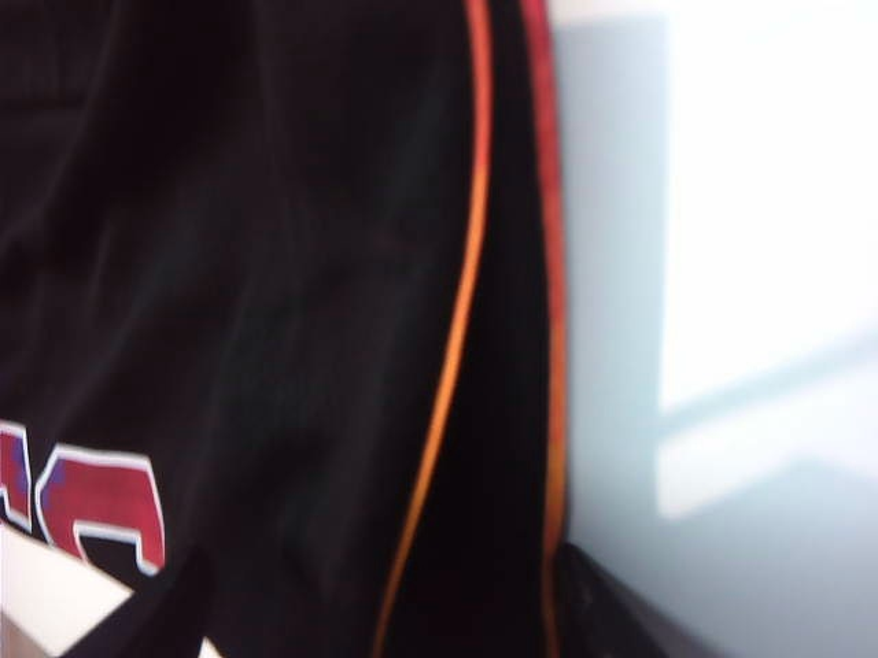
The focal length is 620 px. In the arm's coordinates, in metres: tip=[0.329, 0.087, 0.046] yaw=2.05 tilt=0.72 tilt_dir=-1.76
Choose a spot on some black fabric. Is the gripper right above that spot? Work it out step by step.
Black fabric: at (236, 174)
Going straight down, the gripper lands at: (463, 522)
Error right in the image: about -0.067 m
Error up in the image: about 0.065 m
Image right, in the arm's axes = (cos(yaw), sin(yaw)) = (cos(2.05), sin(2.05)) = (-0.461, 0.887)
Image up, in the arm's axes = (-sin(yaw), cos(yaw)) = (-0.887, -0.461)
Move = error right * image right + error up * image up = -0.067 * (-0.461, 0.887) + 0.065 * (-0.887, -0.461) = (-0.027, -0.089) m
Target = tip + move = (0.329, 0.087) + (-0.027, -0.089) = (0.302, -0.002) m
Distance to move = sqrt((-0.027)^2 + (-0.089)^2) = 0.093 m
Lined up (within 0.02 m)? 0.093 >= 0.02, so no
